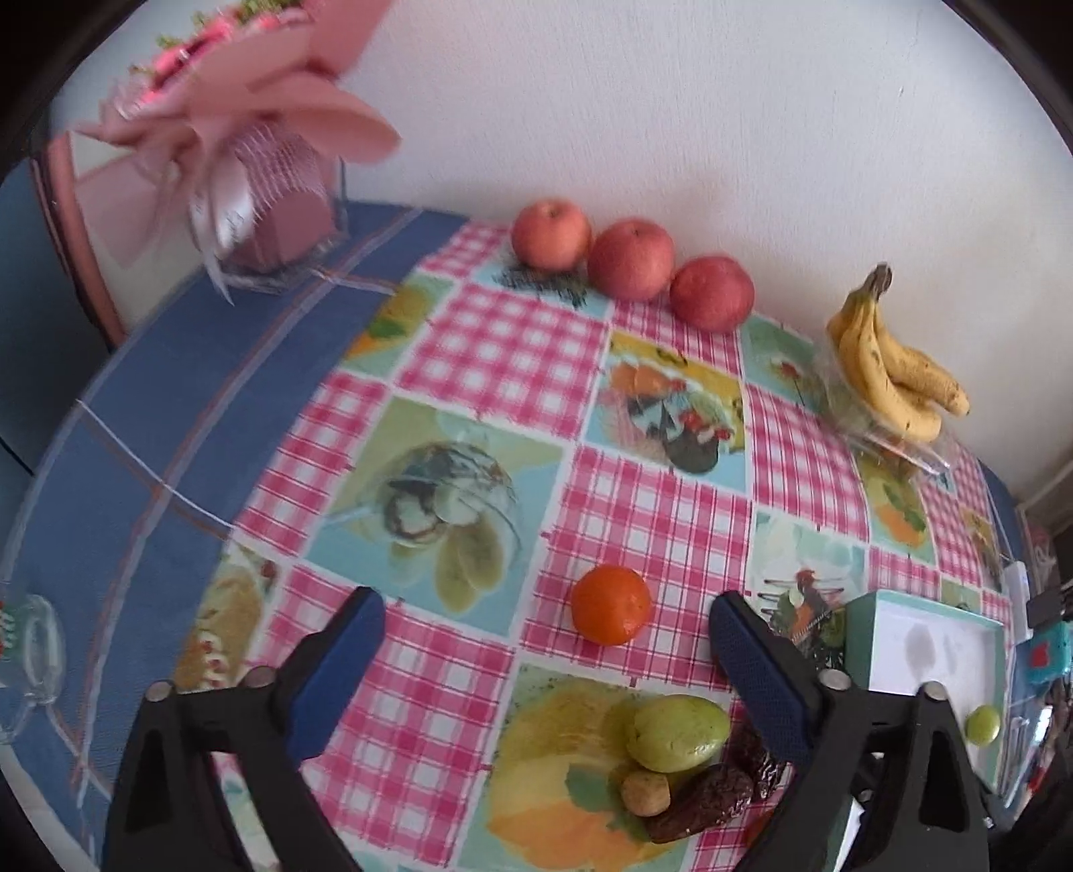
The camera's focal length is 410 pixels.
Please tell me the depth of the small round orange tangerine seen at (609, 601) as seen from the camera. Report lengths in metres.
~0.172 metres.
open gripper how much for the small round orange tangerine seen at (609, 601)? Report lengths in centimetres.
~3.7 centimetres.
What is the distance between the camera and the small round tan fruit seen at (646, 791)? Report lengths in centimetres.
~13.8 centimetres.
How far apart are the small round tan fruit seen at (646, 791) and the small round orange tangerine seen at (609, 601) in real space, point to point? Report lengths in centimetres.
~9.3 centimetres.
